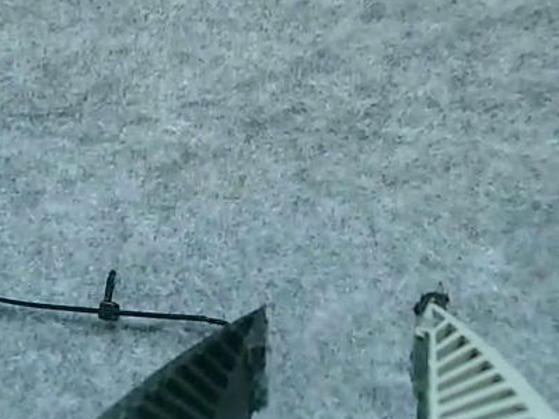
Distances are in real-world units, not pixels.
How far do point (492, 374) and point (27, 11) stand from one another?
18.3 centimetres

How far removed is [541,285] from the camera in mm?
154

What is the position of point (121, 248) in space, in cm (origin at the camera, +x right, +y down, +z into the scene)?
(-4.5, 1.1, 17.9)

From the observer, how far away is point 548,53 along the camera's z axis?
170 mm

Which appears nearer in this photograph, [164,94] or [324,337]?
[324,337]

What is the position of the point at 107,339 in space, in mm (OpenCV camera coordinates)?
(-47, 36, 173)

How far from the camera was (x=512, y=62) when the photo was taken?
171 mm

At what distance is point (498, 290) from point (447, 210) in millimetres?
24

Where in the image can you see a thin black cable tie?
(102, 311)

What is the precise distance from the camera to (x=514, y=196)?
0.161m

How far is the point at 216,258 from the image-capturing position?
0.566 feet

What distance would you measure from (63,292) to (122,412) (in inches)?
3.51

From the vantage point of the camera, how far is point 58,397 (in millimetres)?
171

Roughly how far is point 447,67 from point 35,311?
13.4cm

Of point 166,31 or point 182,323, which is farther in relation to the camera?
point 166,31

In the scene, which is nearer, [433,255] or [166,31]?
[433,255]

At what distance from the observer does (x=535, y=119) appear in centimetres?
16.5

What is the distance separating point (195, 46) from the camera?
0.633 ft
